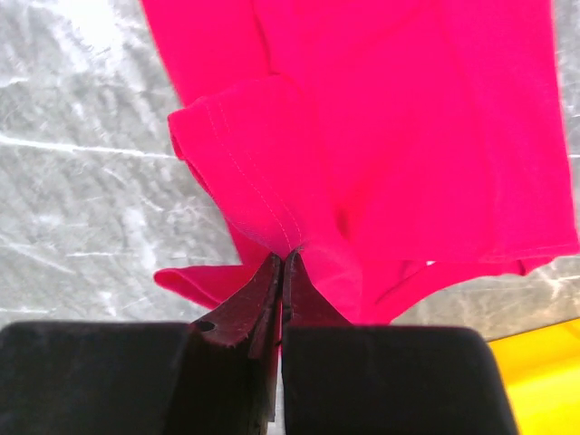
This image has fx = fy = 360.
- point <284, 234> camera range: 15.9 centimetres
- farther-by point <563, 130> vs point <433, 405>: 23.8 centimetres
- straight-line distance point <284, 234> to point <539, 221>: 24.2 centimetres
- farther from camera (point <302, 308> vs point <420, 343>): Point <302, 308>
- more distant: point <539, 221> or point <243, 53>: Point <539, 221>
